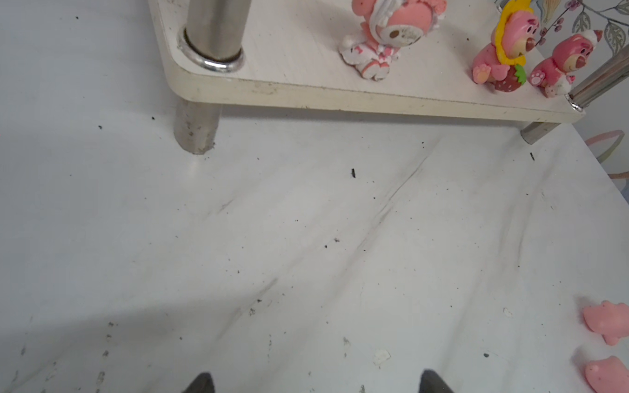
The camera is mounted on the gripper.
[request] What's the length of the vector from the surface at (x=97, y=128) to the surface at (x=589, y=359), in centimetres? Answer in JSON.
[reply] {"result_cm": 42.0}
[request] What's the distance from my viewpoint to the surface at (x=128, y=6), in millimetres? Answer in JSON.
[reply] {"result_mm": 237}
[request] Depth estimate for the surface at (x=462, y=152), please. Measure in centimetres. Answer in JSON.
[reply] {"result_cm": 35.2}
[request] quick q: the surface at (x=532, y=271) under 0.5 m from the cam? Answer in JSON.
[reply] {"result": true}
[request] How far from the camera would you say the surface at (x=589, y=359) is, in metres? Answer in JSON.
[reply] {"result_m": 0.273}
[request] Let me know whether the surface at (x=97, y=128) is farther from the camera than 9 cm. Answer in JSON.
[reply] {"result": true}
